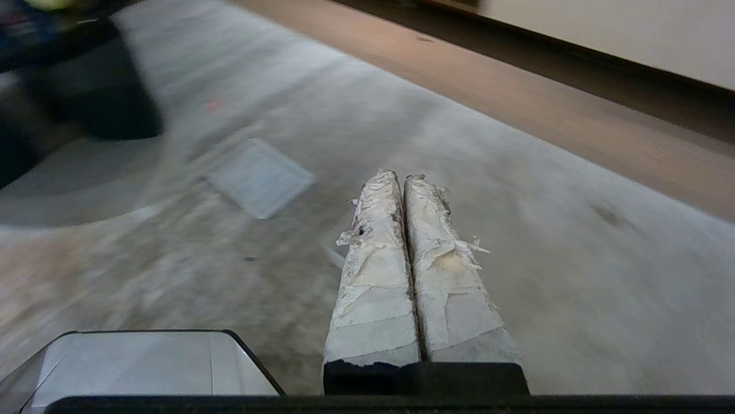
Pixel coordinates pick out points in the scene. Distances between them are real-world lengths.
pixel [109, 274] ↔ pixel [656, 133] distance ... 58 inches.
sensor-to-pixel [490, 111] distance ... 45 inches.
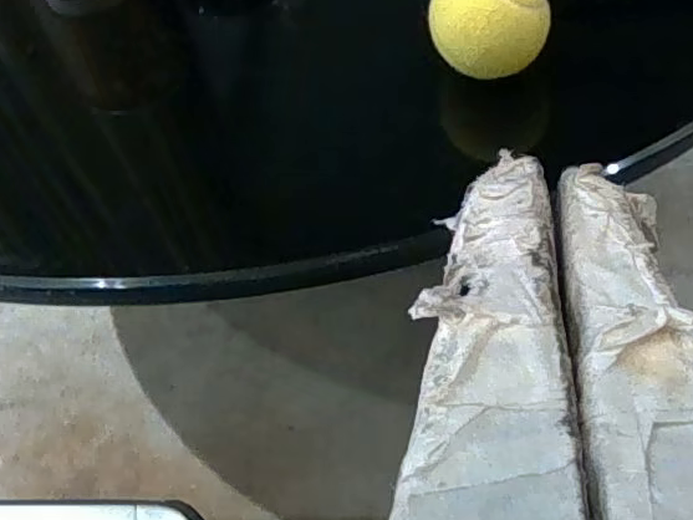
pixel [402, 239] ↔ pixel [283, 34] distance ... 7 inches.
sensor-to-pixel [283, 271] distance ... 15 inches.
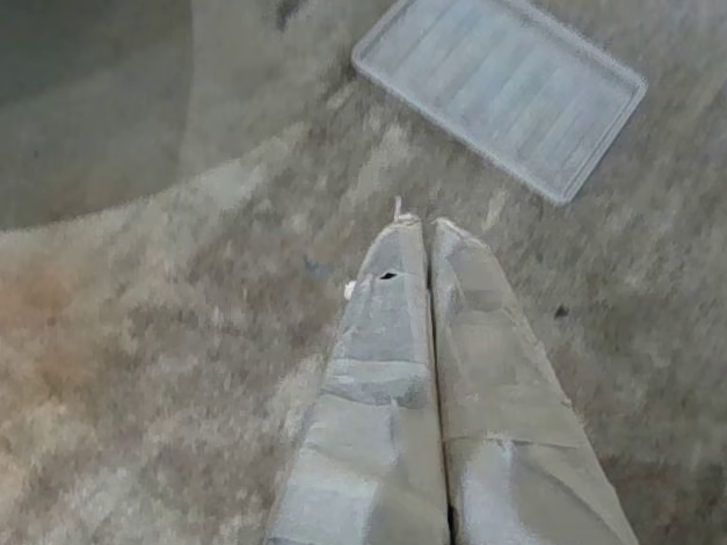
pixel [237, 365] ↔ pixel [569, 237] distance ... 14 inches.
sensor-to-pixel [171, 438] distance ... 25 inches.
